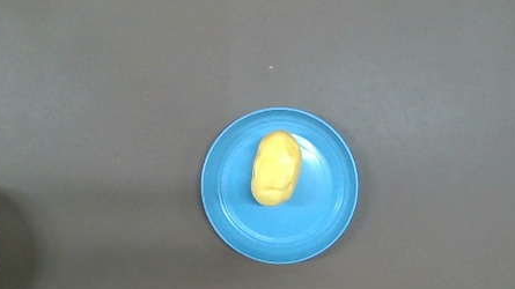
Question: Which would need a bigger patch of clear table to be put down, the yellow potato seen at x=278, y=161 or the plate seen at x=291, y=232?
1. the plate
2. the yellow potato
Answer: 1.

Question: If a camera's view just spans the yellow potato seen at x=278, y=161, would the plate seen at x=291, y=232 at that same distance fit inside it too?
1. no
2. yes
Answer: 1.

